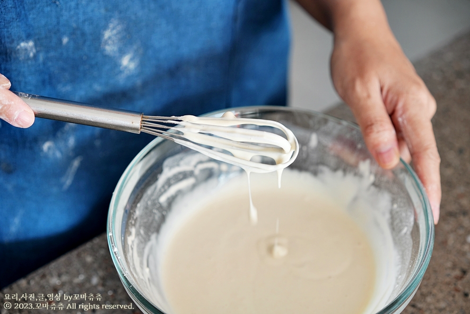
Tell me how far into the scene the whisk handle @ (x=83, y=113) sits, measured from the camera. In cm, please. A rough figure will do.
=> 41 centimetres
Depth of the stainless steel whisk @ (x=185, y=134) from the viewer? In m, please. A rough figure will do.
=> 0.45 metres
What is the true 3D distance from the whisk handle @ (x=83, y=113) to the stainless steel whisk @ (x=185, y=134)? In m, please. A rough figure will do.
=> 0.08 metres
